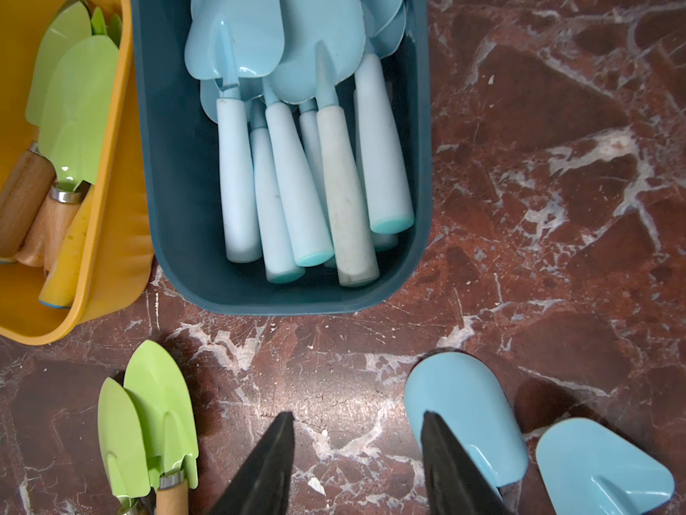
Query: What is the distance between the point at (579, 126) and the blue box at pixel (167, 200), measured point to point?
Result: Roughly 10.6 inches
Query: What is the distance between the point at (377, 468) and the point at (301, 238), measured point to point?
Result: Roughly 7.1 inches
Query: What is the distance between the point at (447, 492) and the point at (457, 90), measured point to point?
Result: Roughly 8.4 inches
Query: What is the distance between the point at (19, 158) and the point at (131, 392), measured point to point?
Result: Roughly 7.8 inches
